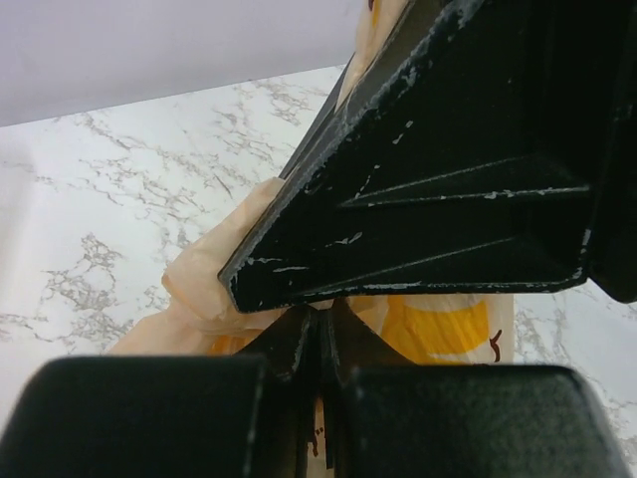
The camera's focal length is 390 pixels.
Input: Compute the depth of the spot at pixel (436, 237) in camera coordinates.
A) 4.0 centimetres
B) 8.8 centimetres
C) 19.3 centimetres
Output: B) 8.8 centimetres
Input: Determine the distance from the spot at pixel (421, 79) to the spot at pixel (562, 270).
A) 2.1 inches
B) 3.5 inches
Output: A) 2.1 inches
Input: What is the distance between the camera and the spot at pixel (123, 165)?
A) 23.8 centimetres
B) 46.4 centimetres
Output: B) 46.4 centimetres
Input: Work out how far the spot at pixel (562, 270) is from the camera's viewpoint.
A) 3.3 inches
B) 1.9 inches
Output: A) 3.3 inches
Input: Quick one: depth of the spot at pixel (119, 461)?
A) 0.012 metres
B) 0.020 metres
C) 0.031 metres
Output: C) 0.031 metres
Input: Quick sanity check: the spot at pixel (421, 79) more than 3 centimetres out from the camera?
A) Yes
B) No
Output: A) Yes
